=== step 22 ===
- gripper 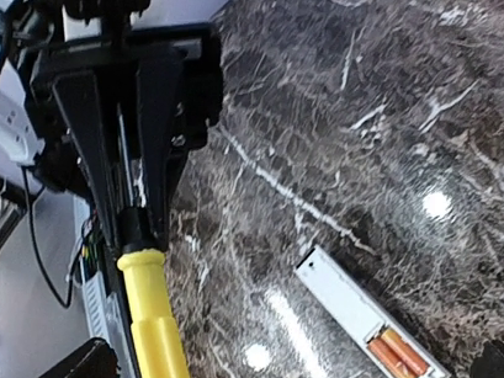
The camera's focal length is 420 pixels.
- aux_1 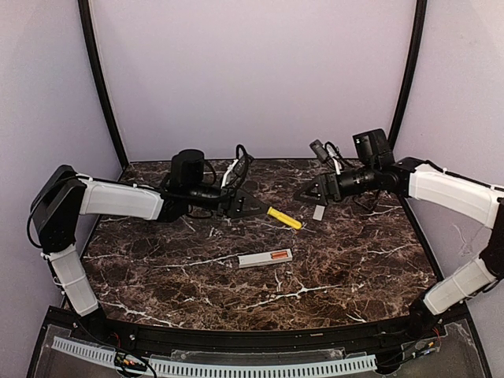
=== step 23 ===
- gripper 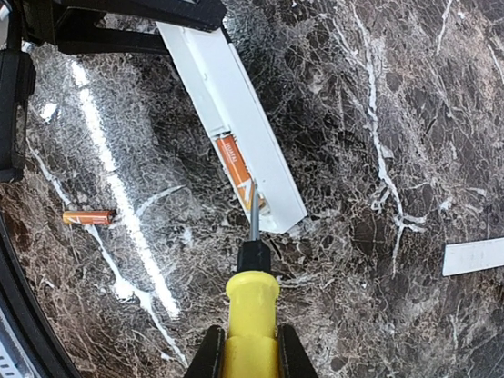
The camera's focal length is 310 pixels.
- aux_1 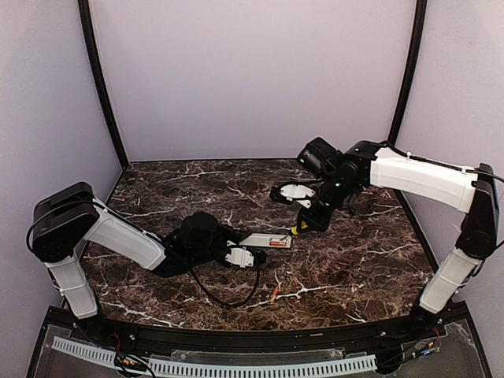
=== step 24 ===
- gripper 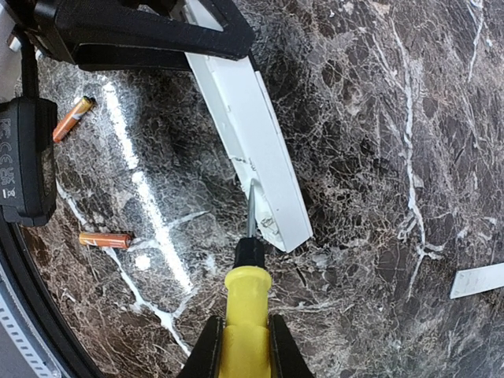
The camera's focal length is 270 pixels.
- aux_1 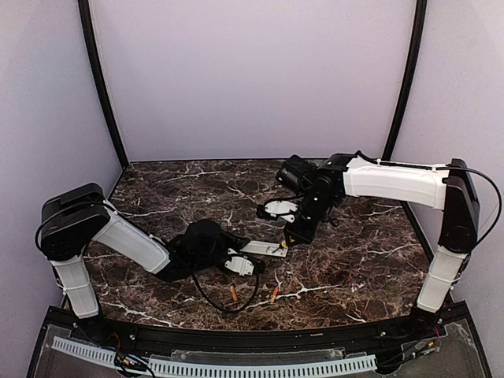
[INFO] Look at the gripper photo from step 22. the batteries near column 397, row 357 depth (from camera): 0.266 m
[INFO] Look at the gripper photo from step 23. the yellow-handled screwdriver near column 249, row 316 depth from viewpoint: 0.089 m
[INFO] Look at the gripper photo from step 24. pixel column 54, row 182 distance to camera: 0.102 m
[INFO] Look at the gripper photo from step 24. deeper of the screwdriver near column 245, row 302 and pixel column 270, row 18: pixel column 270, row 18
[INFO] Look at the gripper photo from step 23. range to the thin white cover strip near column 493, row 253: 0.237 m
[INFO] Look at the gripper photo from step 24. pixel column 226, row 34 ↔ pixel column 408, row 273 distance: 0.216 m
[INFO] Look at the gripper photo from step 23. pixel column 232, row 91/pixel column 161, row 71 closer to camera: pixel column 232, row 91
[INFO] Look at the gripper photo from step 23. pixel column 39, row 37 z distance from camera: 0.126 m
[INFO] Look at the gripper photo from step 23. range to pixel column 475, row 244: 0.236 m
